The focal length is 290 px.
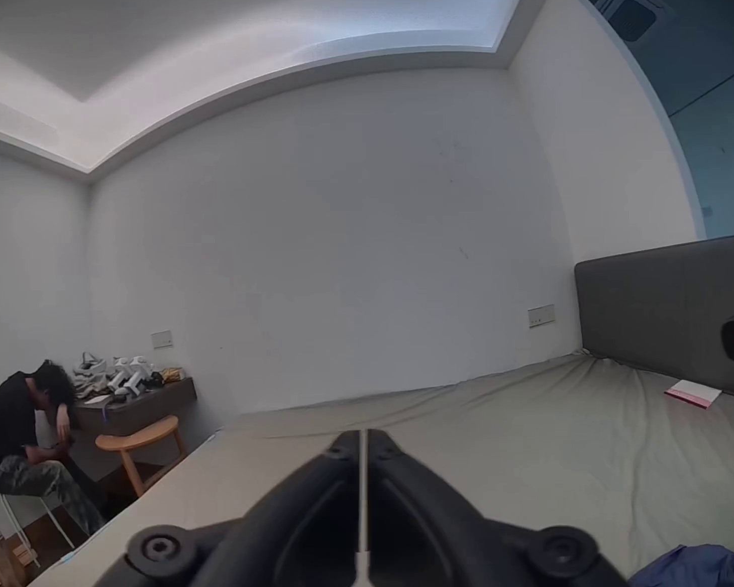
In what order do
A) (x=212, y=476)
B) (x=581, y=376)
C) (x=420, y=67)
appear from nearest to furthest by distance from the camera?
(x=212, y=476) → (x=581, y=376) → (x=420, y=67)

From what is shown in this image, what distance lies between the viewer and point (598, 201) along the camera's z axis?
1071mm

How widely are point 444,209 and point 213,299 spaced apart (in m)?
1.33

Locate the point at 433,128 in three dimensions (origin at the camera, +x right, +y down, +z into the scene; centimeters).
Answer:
(37.3, -93.2, 141.8)

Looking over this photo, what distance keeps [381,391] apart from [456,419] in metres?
0.49

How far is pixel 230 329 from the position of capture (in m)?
1.43

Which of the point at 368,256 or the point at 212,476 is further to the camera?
the point at 368,256

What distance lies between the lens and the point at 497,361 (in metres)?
1.37

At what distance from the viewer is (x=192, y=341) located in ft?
4.71

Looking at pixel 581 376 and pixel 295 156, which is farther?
pixel 295 156

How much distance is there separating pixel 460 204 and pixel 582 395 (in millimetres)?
1072

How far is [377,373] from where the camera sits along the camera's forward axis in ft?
4.57

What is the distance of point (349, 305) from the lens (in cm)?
140.8

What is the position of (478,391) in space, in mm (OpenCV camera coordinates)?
(510, 444, 1186)

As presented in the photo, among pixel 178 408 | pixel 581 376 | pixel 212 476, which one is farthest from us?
pixel 178 408

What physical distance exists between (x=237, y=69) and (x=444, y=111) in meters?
1.33

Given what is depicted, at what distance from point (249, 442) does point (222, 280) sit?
2.829 ft

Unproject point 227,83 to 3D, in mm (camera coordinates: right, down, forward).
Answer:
(-870, -1350, 1358)

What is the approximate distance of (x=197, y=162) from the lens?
4.794 feet

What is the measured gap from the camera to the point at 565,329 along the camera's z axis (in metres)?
1.36

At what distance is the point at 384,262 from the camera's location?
1.41 metres

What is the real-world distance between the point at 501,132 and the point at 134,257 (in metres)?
2.42
